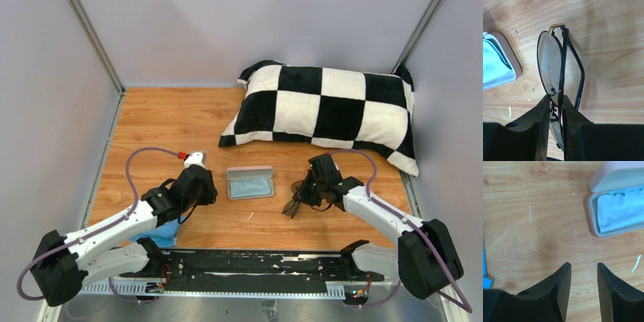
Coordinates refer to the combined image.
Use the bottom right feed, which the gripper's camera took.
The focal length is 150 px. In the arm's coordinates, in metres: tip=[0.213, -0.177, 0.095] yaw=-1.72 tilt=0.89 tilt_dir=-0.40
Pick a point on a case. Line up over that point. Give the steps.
Case: at (592, 216)
Going straight down, the gripper lands at: (567, 257)
Error right in the image: about 0.035 m
Error up in the image: about 0.062 m
Image right, in the arm's axes = (cos(yaw), sin(yaw)) = (cos(-1.72), sin(-1.72)) = (-0.149, -0.989)
Image up, in the arm's axes = (-sin(yaw), cos(yaw)) = (0.989, -0.149)
Move = error right * image right + error up * image up = 0.035 * (-0.149, -0.989) + 0.062 * (0.989, -0.149) = (0.056, -0.044) m
New position = tip + move = (0.213, -0.177) + (0.056, -0.044) = (0.269, -0.221) m
Distance to move = sqrt(0.056^2 + (-0.044)^2) = 0.071 m
Lined up already (within 0.02 m)? 0.071 >= 0.02, so no
